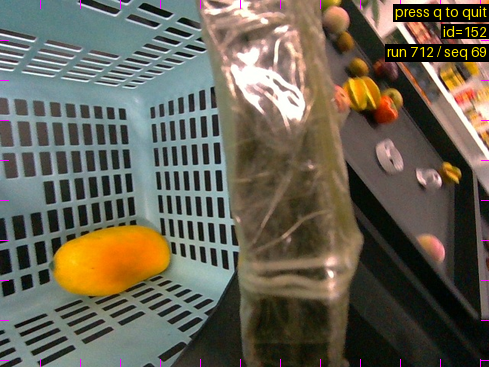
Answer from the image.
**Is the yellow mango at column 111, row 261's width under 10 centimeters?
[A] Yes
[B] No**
A

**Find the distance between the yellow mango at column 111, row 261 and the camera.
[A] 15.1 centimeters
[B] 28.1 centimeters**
B

